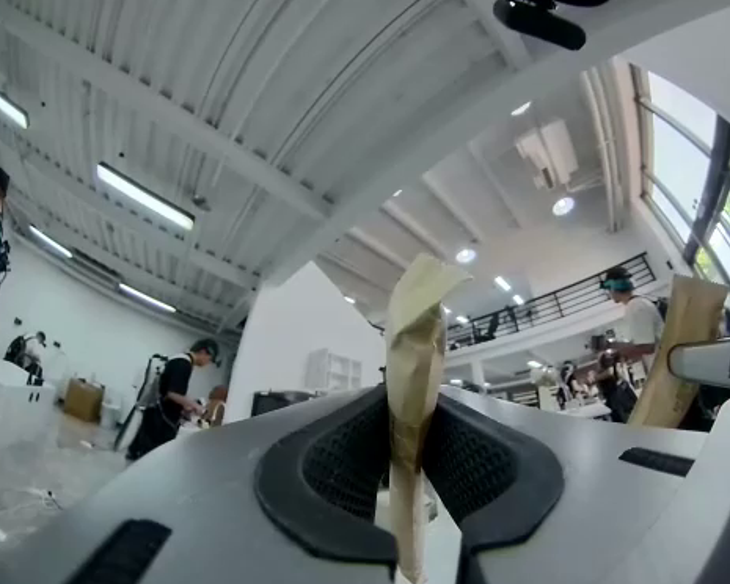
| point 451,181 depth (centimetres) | 544.5 |
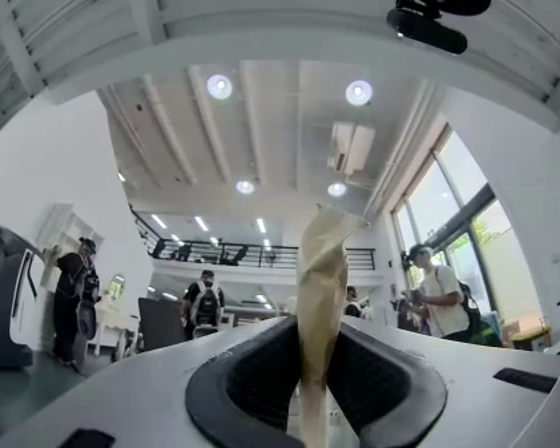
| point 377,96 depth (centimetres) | 404.5 |
